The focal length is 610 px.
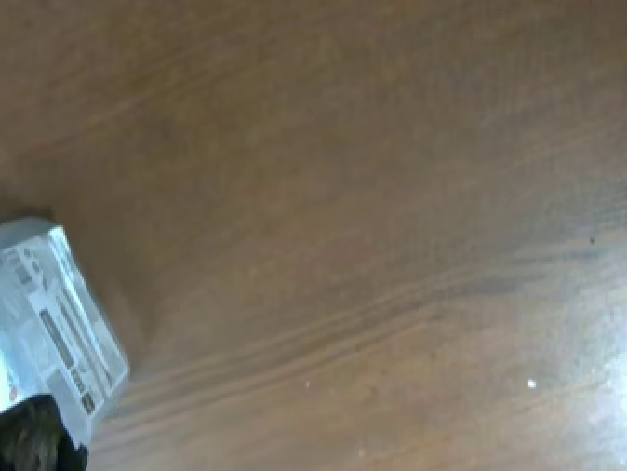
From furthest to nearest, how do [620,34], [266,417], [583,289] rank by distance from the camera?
1. [266,417]
2. [583,289]
3. [620,34]

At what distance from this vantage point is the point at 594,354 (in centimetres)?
34.5

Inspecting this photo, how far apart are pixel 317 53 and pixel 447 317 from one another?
0.542 feet

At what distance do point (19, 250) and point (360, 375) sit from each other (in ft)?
0.637

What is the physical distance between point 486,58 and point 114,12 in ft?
0.656

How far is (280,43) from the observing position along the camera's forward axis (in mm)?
320

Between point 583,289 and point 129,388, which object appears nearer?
point 583,289

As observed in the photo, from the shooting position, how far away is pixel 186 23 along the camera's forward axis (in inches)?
12.66

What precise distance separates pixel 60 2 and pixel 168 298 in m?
0.172

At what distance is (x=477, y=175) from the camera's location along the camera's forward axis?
1.074ft

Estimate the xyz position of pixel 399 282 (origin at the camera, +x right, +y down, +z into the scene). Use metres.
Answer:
(0.049, 0.026, 0.344)

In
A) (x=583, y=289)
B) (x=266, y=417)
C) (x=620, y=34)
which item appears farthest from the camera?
(x=266, y=417)

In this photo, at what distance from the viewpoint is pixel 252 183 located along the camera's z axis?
1.108ft

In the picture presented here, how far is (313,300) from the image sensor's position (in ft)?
1.149

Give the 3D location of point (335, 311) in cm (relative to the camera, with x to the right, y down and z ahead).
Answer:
(1.4, 4.4, 35.1)

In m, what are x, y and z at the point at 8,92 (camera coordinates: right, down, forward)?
(-0.166, -0.079, 0.337)

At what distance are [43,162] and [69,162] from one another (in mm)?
15

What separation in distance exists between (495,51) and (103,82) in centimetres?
21.2

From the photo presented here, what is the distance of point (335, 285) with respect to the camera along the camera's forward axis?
13.67 inches

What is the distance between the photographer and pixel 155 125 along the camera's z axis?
13.17 inches

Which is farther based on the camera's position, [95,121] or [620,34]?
[95,121]

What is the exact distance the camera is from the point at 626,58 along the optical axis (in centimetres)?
30.7
